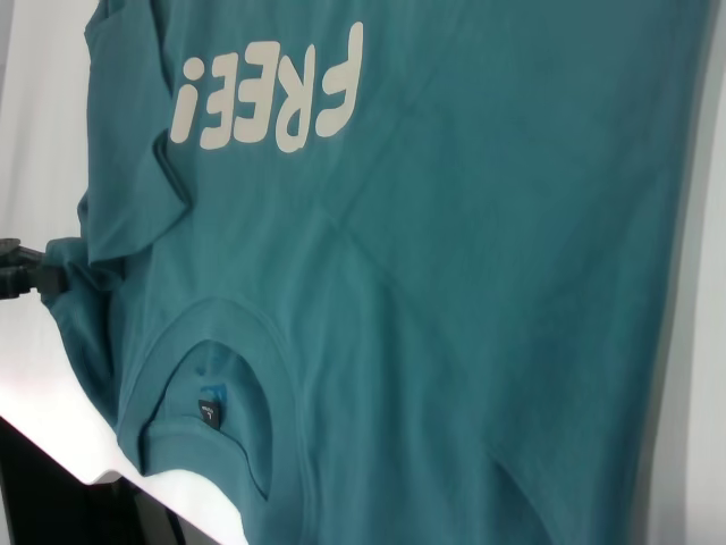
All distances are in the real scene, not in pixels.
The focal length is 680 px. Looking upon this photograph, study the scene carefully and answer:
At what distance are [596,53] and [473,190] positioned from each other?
0.061 meters

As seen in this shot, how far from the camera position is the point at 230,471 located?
36.2cm

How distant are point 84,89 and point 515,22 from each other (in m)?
0.456

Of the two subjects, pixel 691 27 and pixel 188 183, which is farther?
pixel 188 183

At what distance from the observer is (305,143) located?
0.336 meters

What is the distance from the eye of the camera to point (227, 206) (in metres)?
0.388

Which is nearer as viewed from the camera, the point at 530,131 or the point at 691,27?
the point at 691,27

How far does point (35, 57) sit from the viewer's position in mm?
711

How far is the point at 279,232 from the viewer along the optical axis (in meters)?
0.346

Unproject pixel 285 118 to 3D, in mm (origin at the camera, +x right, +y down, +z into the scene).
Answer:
(-43, -80, 352)

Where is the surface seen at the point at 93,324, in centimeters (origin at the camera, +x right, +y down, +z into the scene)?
(-19.7, 3.5, 49.5)

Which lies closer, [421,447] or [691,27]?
[691,27]

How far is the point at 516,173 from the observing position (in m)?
0.238

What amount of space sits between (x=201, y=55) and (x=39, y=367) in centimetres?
35.6

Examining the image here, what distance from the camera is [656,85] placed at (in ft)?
0.671

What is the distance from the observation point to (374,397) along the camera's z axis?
0.922ft

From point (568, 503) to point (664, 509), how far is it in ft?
0.091

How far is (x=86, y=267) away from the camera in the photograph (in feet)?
1.602

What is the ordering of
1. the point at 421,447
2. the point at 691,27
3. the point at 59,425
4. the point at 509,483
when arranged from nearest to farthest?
the point at 691,27
the point at 509,483
the point at 421,447
the point at 59,425

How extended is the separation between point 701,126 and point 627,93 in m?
0.025

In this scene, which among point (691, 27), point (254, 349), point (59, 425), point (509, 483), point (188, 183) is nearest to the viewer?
point (691, 27)

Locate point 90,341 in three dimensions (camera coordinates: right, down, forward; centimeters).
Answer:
(-19.9, 4.7, 49.2)

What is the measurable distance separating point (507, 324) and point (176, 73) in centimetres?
30.8
